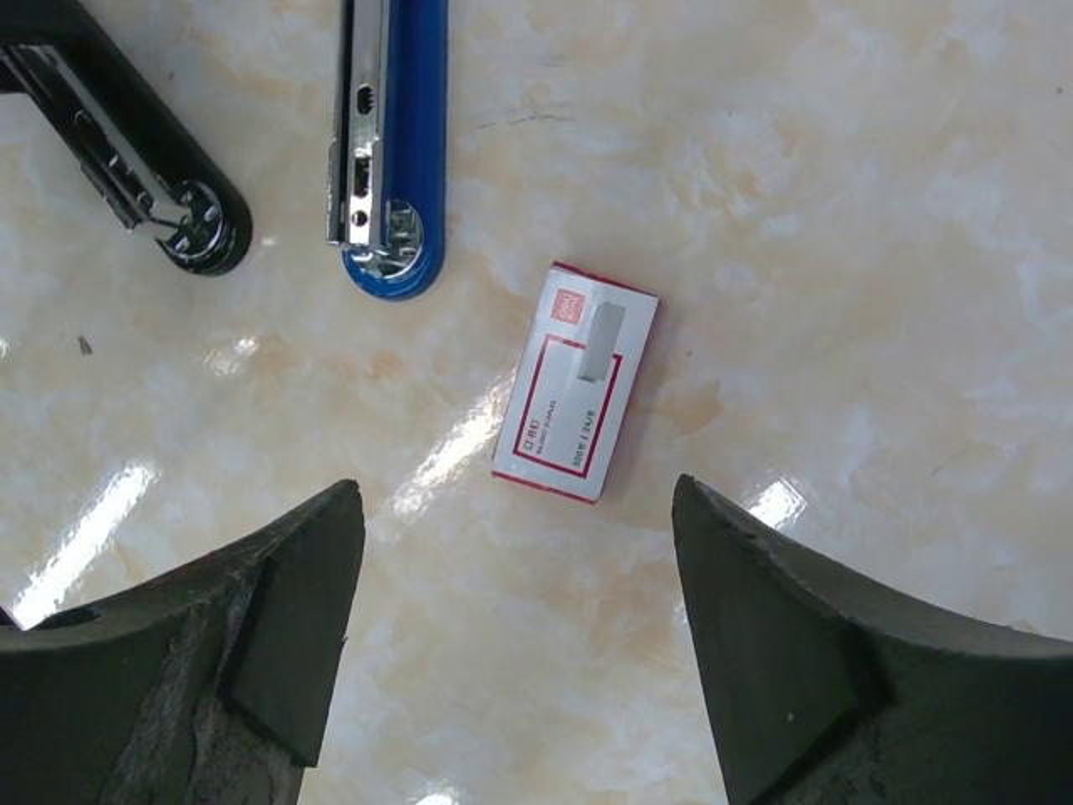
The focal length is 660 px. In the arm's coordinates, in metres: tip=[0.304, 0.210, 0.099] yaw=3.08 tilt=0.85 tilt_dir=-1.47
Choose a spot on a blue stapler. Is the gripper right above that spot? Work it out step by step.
Blue stapler: pixel (389, 143)
Going straight down, the gripper lands at: (563, 458)
Gap right in the picture: about -0.056 m
Gap up in the picture: about 0.104 m
Picture right, in the arm's axes = (cos(yaw), sin(yaw)) = (cos(3.08), sin(3.08)) = (-0.998, 0.062)
Picture up, in the arm's axes = (-sin(yaw), cos(yaw)) = (-0.062, -0.998)
Move = gap right * picture right + gap up * picture up = -0.056 * (-0.998, 0.062) + 0.104 * (-0.062, -0.998) = (0.049, -0.107) m
Target = tip + move = (0.304, 0.210) + (0.049, -0.107) = (0.353, 0.103) m
Distance to move = sqrt(0.049^2 + (-0.107)^2) = 0.118 m
Lined up (within 0.02 m)? 0.118 >= 0.02, so no
